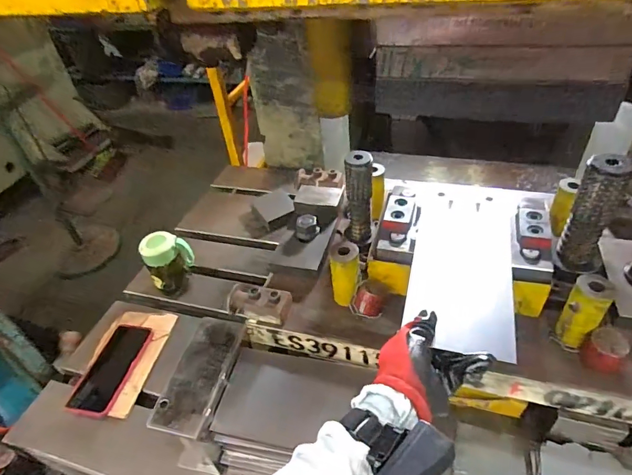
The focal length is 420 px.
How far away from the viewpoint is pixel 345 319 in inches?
24.71

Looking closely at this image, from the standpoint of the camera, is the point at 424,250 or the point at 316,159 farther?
the point at 316,159

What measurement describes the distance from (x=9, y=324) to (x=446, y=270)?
0.914 metres

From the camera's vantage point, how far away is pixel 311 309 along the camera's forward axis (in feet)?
2.080

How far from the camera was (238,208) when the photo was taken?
3.473ft

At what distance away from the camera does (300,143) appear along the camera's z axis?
109.3 centimetres

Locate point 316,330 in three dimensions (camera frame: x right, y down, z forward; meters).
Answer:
(0.001, 0.140, 0.628)

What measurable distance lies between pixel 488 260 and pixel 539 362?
142mm

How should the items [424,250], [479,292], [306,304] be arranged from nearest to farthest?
1. [479,292]
2. [424,250]
3. [306,304]

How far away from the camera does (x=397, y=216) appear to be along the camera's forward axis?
24.14 inches

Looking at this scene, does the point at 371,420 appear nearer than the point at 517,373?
Yes

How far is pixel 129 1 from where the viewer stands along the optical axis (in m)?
0.205

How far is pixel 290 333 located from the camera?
1.984ft

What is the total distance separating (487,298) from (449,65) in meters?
0.273

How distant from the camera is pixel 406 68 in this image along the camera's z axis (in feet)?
1.344

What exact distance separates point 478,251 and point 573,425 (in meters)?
0.246

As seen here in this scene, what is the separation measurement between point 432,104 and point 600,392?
388 millimetres

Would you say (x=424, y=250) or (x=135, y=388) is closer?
(x=424, y=250)

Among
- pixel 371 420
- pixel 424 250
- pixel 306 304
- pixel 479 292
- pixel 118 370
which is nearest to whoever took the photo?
pixel 371 420

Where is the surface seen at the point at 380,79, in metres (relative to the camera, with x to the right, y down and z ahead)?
(0.066, -0.160, 0.423)

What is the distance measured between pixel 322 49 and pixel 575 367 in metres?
0.480

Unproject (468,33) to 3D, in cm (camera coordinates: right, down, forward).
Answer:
(13.4, -17.8, 36.6)

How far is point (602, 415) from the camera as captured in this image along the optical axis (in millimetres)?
506
